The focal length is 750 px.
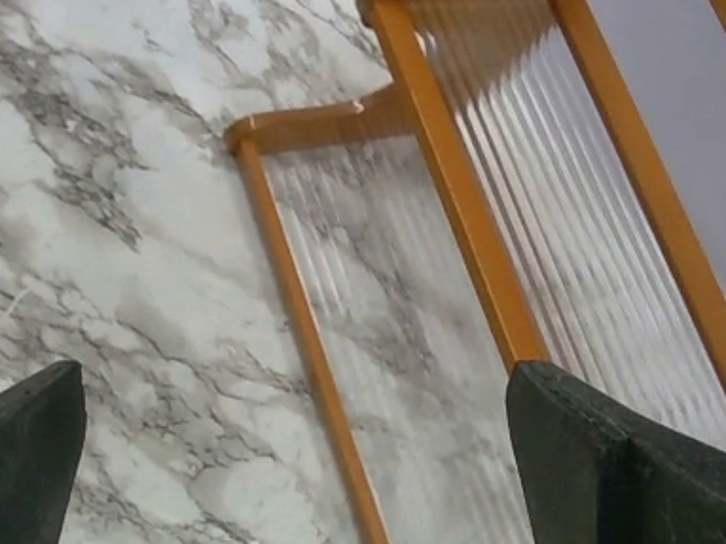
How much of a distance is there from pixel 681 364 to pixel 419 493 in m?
0.253

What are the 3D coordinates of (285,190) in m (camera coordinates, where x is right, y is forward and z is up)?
(-0.053, 0.507, 0.055)

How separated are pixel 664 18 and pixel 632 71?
0.160 ft

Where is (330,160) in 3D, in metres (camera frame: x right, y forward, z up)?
(-0.023, 0.530, 0.079)

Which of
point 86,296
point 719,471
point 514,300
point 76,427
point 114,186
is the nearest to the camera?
point 719,471

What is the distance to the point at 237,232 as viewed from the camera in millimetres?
482

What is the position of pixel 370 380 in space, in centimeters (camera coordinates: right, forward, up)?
(0.4, 48.2, -7.0)

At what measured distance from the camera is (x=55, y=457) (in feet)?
0.420

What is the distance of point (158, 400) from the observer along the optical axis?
0.426 m

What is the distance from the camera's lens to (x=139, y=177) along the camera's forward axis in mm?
468

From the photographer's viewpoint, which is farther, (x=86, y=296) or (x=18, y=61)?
(x=18, y=61)

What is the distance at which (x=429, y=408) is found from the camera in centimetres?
49.2

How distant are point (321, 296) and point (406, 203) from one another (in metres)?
0.102

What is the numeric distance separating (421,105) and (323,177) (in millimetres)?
165

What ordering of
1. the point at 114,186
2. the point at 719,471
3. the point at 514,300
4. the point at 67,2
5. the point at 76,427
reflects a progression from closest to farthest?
the point at 719,471 < the point at 76,427 < the point at 514,300 < the point at 114,186 < the point at 67,2

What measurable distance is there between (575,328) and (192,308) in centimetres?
28.5

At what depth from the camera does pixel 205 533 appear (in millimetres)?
410

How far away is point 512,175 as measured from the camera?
0.588 meters

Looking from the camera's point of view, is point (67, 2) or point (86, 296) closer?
point (86, 296)

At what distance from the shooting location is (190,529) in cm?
40.8

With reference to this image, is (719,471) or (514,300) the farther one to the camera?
(514,300)

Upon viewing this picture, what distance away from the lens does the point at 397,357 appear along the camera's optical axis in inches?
19.49
